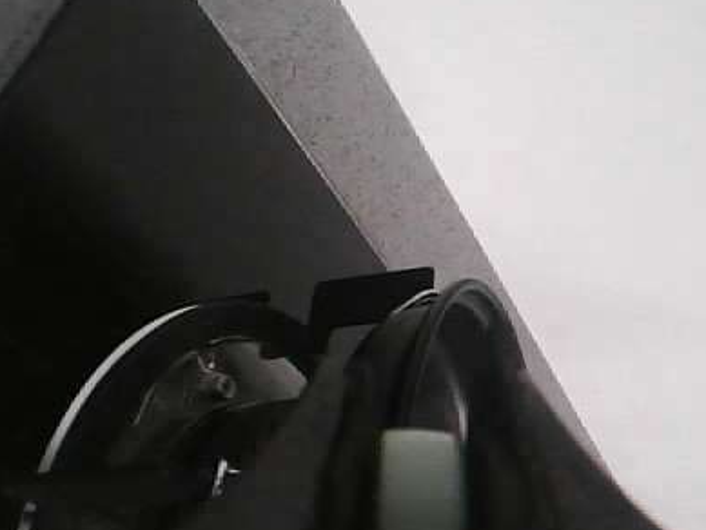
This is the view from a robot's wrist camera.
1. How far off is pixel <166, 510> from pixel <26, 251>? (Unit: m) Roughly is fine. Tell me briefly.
Straight line: 0.08m.
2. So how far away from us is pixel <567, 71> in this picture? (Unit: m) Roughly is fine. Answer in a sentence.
It's about 0.44m away.
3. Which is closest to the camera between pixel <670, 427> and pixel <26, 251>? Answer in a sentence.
It looks like pixel <26, 251> is nearer.
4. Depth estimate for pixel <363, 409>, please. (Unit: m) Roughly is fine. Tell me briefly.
Maybe 0.12m.
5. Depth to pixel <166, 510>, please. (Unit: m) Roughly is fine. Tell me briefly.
Close to 0.22m.
